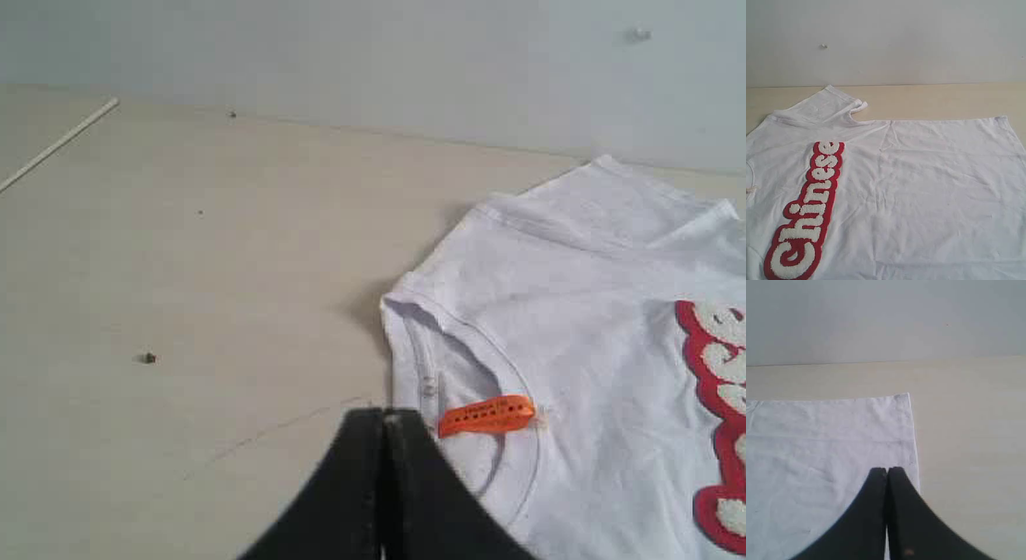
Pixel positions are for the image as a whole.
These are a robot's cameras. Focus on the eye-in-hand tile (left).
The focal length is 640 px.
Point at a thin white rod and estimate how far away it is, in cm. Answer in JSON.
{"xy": [36, 159], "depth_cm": 55.8}
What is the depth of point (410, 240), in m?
0.500
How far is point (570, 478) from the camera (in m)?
0.326
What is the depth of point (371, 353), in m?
0.391
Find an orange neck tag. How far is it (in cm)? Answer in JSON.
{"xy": [487, 416], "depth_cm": 33.9}
